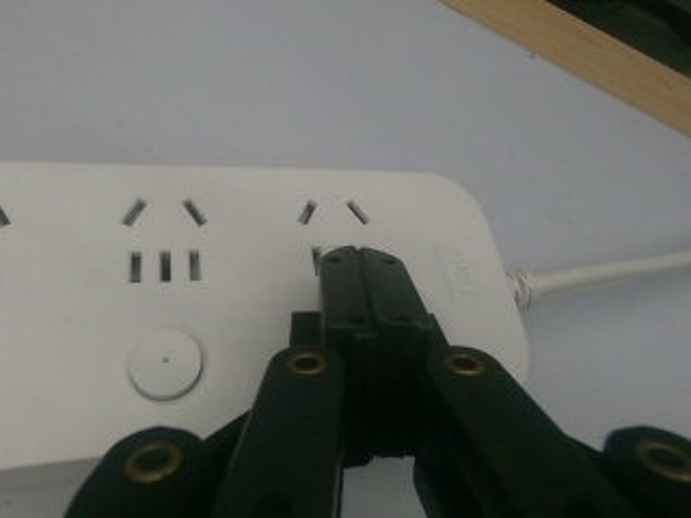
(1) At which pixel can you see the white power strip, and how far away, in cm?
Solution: x=115, y=314, 9.7 cm
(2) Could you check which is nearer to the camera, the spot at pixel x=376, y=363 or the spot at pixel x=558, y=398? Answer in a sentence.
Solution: Out of the spot at pixel x=376, y=363 and the spot at pixel x=558, y=398, closest to the camera is the spot at pixel x=376, y=363.
